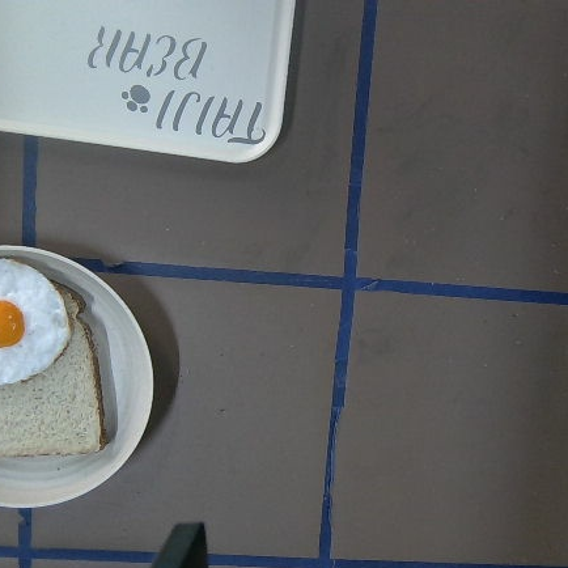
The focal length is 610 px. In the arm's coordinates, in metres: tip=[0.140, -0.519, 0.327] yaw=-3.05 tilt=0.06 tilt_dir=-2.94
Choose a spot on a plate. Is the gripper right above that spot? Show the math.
Plate: at (42, 480)
Going straight down, the gripper lands at: (333, 351)
Error right in the image ≈ -0.232 m
Error up in the image ≈ -0.095 m
Image right, in the arm's axes = (cos(yaw), sin(yaw)) = (cos(-3.05), sin(-3.05)) = (-0.996, -0.091)
Image up, in the arm's axes = (-sin(yaw), cos(yaw)) = (0.091, -0.996)
Move = error right × image right + error up × image up = -0.232 × (-0.996, -0.091) + (-0.095) × (0.091, -0.996) = (0.222, 0.116) m
Goal = tip + move = (0.140, -0.519) + (0.222, 0.116) = (0.362, -0.403) m
Distance to move = √(0.222² + 0.116²) = 0.250 m
Lined up (within 0.02 m)? 0.250 ≥ 0.02, so no
